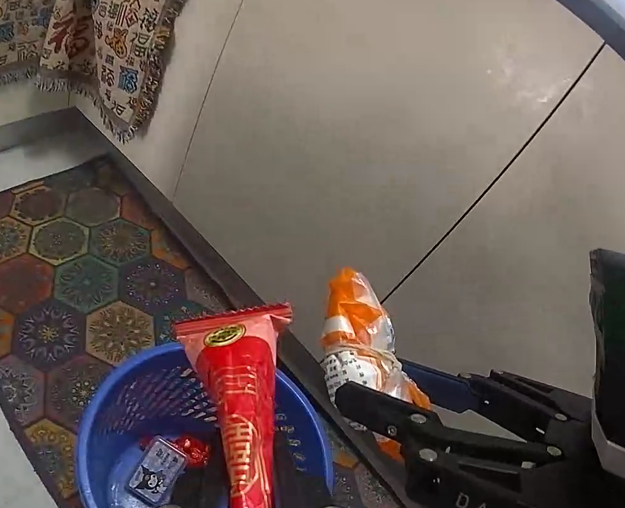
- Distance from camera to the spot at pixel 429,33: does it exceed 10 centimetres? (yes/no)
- yes
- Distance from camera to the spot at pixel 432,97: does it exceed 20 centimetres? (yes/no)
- yes
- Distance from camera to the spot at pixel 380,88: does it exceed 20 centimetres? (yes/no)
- yes
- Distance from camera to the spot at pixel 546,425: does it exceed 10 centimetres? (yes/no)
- yes
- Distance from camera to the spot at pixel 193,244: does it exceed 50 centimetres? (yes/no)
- yes
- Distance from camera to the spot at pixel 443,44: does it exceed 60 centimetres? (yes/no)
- no
